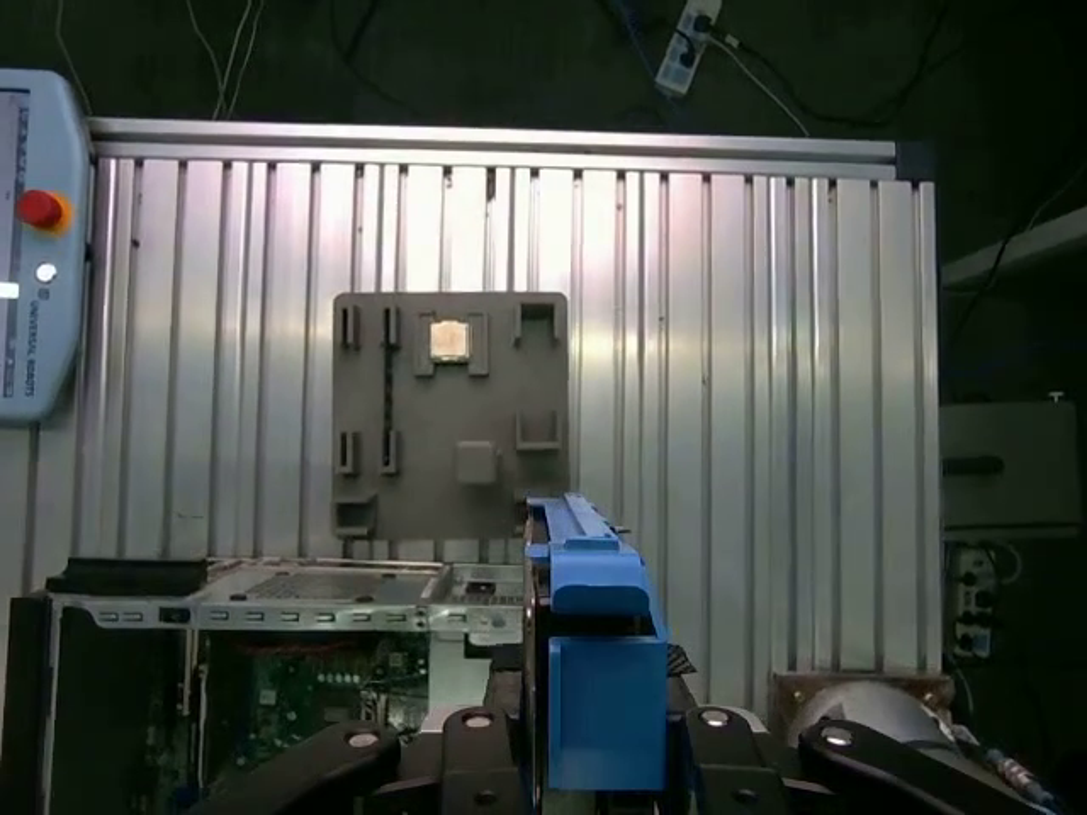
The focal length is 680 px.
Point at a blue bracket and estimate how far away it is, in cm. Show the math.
Pixel: (605, 680)
Opposite edges: (549, 648), (666, 637)
Apparent size = sqrt((666 - 549)^2 + (648 - 637)^2) = 118 px
Physical size: about 2.1 cm
Depth = focal length * physical size / apparent size = 680 * 2.1 / 118 = 12.1 cm
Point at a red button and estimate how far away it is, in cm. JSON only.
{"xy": [39, 207], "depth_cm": 53.9}
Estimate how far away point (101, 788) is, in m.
0.486
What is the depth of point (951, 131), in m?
1.486
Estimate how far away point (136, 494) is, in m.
0.590
